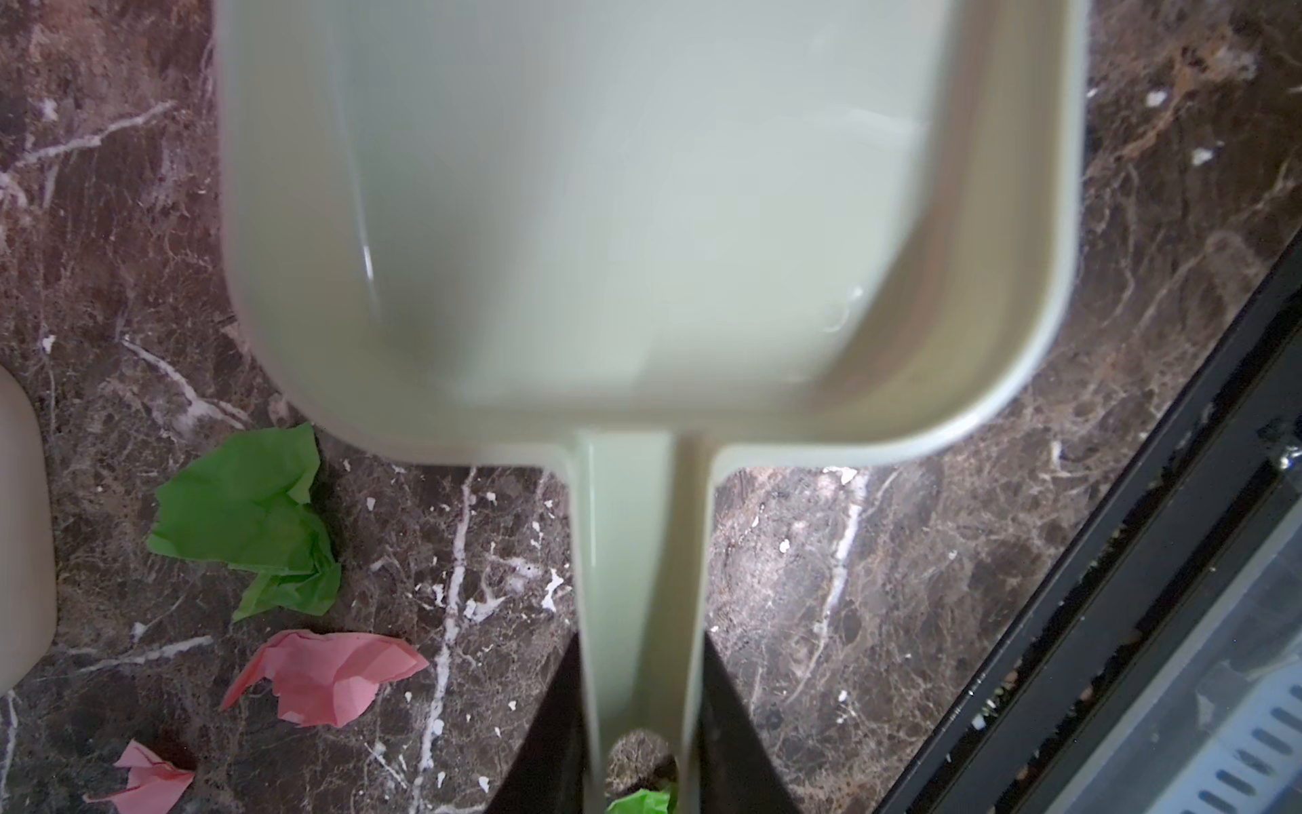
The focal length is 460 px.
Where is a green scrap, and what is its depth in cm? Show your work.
Location: (237, 515)
Opposite edges: (222, 444), (254, 613)
Apparent size = √((254 − 222)² + (613 − 444)²) = 172 px
True size ≈ 7.1 cm
Depth = focal length × true size / apparent size = 460 × 7.1 / 172 = 19.0 cm
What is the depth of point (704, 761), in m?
0.069
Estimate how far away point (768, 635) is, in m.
0.208
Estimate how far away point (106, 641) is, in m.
0.243
